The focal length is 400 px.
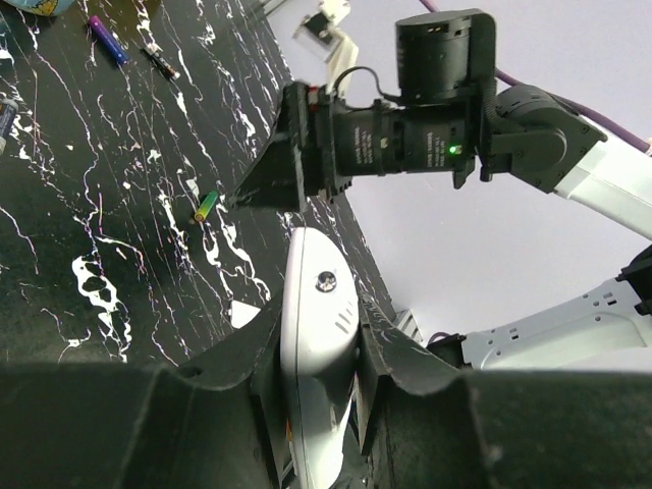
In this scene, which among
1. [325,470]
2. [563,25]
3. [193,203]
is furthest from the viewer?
[563,25]

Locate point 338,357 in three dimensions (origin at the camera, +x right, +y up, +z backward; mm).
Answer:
(3, -26, -93)

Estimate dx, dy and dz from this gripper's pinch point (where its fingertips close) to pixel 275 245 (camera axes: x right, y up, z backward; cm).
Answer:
(-6.3, 2.3, -35.0)

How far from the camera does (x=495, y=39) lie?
0.907 ft

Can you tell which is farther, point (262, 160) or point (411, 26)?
point (262, 160)

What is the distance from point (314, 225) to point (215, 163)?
0.20 metres

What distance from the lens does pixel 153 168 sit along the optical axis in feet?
1.20

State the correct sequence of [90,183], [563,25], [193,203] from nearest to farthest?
[90,183]
[193,203]
[563,25]

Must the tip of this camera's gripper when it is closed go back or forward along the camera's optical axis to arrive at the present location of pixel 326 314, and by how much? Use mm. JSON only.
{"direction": "back", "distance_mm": 55}

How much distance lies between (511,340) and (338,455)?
16.12 inches

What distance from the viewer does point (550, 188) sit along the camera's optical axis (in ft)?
1.05

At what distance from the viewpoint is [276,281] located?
47.0 centimetres

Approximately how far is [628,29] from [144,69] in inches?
28.81

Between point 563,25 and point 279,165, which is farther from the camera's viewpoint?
point 563,25

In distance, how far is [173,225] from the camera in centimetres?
36.2

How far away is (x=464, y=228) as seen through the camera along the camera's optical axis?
2.575 feet

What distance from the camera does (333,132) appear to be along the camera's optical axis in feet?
1.07

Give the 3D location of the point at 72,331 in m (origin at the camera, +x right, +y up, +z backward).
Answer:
(-0.162, -0.053, -0.251)

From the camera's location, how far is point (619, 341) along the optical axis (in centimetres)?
40.7

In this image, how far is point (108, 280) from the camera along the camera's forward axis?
285 millimetres

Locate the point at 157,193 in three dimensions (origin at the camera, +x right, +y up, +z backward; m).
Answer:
(-0.154, 0.050, -0.359)

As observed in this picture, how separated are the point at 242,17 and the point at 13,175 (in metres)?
0.56

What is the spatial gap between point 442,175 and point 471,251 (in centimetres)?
16.0

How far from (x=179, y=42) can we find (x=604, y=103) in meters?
0.67

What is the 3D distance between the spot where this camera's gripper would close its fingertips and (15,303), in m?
0.20

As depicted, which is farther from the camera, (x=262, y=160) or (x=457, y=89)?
(x=262, y=160)

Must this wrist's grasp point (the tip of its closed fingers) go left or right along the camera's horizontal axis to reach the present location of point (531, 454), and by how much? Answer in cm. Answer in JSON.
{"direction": "right", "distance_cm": 1.7}
